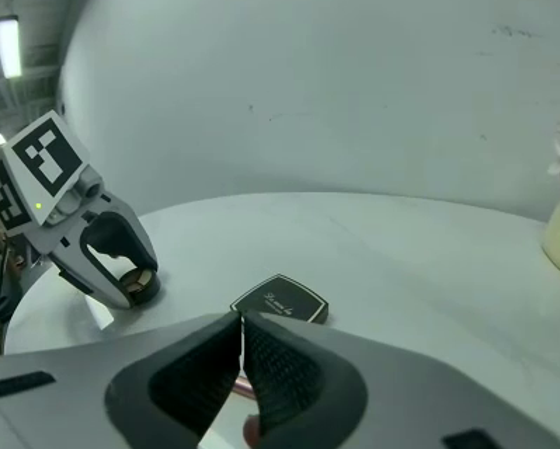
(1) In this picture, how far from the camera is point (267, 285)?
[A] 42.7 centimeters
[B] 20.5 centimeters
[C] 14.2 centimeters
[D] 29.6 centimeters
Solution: [B]
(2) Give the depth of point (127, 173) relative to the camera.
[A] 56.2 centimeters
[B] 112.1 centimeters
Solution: [B]
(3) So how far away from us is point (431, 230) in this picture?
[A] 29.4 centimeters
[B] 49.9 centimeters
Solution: [A]
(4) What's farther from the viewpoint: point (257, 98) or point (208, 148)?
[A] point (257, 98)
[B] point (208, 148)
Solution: [B]
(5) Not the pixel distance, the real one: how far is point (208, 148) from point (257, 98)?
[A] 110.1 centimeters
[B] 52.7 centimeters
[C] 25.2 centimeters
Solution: [C]
